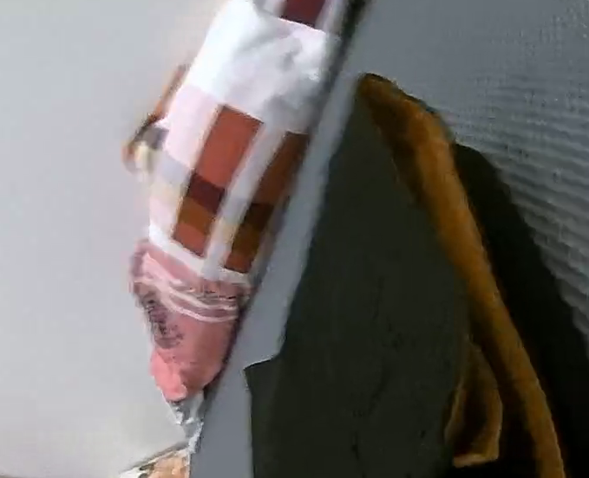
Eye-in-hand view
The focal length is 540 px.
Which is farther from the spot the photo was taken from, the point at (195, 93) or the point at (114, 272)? The point at (114, 272)
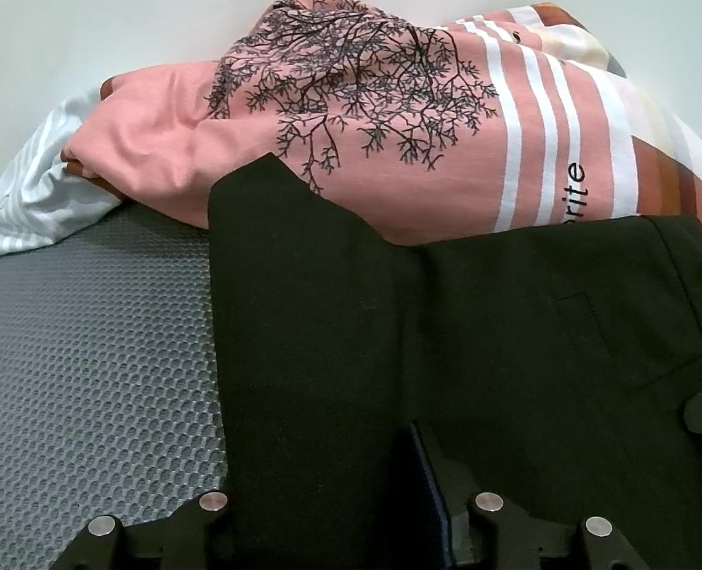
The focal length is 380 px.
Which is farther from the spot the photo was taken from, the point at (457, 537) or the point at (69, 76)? The point at (69, 76)
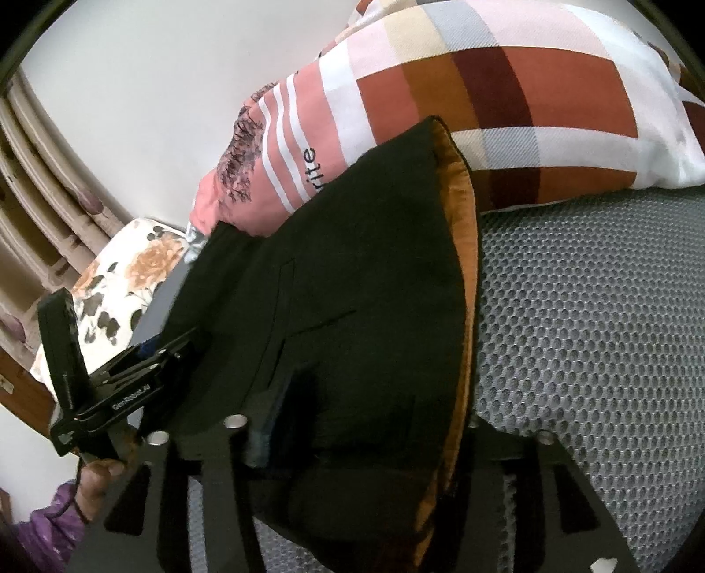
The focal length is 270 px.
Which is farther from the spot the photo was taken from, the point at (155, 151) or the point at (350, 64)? The point at (155, 151)
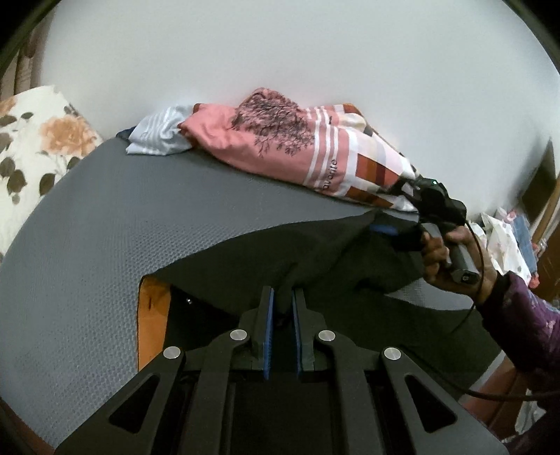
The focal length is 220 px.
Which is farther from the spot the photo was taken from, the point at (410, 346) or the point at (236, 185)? The point at (236, 185)
